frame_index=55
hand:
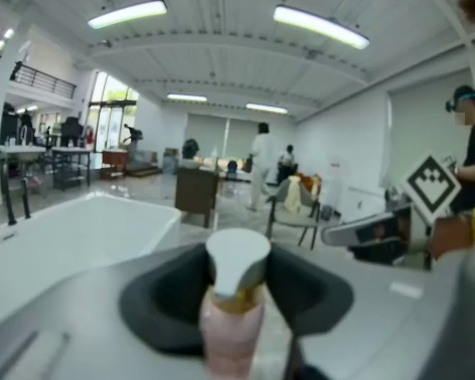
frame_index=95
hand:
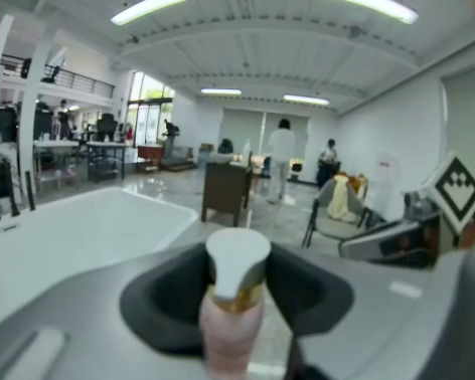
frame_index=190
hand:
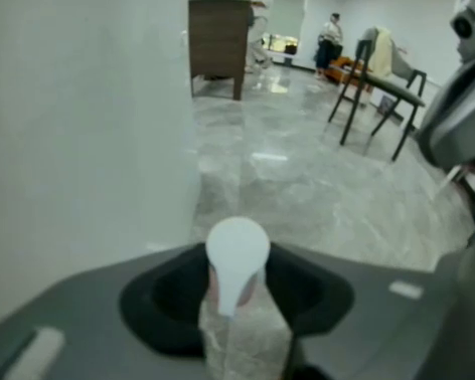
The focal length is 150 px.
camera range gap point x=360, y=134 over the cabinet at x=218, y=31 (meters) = 0.26
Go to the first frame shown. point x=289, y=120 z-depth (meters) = 4.86
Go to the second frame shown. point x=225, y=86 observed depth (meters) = 3.65
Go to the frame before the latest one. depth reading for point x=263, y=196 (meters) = 3.15
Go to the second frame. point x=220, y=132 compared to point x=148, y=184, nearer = point x=148, y=184
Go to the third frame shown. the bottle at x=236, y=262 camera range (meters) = 0.09
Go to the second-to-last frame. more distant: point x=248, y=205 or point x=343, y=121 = point x=343, y=121
